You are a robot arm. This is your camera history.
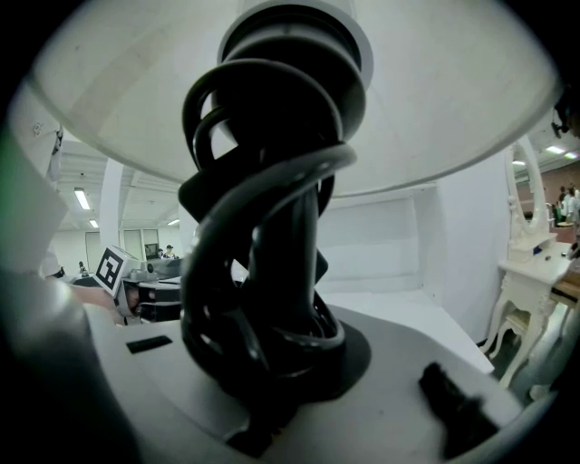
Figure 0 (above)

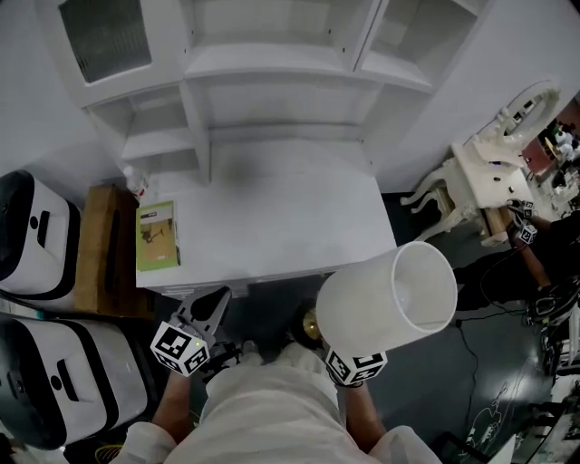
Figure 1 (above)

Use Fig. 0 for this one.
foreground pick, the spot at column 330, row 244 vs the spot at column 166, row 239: The spot at column 330, row 244
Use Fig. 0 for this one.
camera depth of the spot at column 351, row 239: 74.1 centimeters
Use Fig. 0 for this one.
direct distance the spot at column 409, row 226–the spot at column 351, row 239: 33.5 centimeters
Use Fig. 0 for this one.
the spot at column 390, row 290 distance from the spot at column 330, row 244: 44.0 centimeters
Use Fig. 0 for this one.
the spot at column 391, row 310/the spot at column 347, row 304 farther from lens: The spot at column 347, row 304
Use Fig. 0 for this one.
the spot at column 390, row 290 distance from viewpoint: 63.6 centimeters
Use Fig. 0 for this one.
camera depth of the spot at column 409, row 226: 61.2 centimeters
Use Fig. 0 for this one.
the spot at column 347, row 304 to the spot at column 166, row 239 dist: 540.8 centimeters
